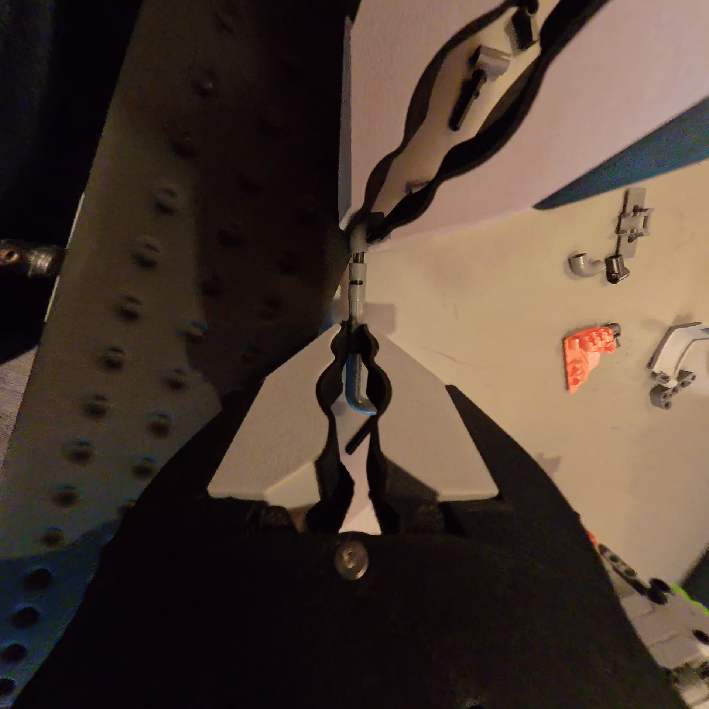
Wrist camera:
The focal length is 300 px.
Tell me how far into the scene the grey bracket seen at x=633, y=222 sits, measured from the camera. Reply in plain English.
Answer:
174 millimetres from the camera.
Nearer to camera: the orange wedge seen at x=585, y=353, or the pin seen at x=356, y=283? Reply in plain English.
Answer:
The pin is closer to the camera.
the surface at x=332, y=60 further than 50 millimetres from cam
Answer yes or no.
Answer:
Yes
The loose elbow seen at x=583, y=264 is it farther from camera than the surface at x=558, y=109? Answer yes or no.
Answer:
Yes
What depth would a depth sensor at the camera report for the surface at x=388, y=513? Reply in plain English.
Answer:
Close to 181 millimetres.
